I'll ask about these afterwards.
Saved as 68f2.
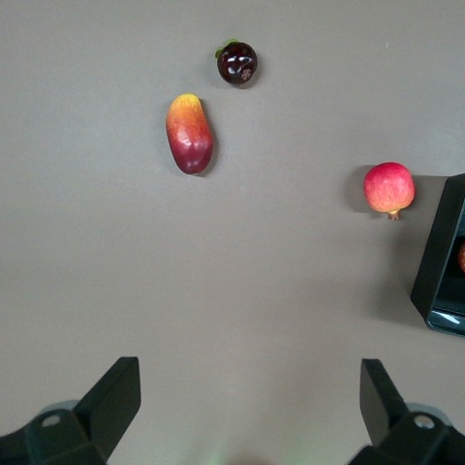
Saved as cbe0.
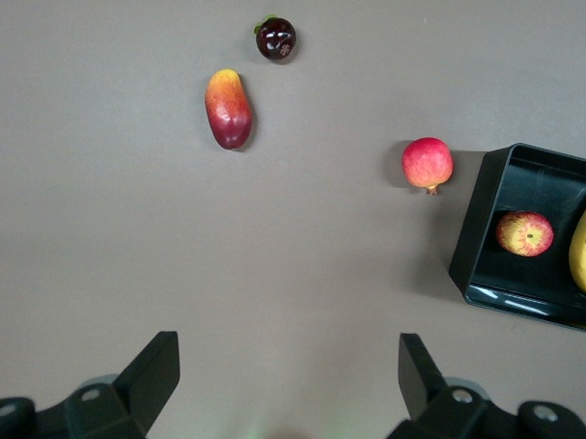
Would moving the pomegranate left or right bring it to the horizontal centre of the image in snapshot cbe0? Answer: left
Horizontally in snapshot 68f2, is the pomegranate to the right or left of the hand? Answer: right
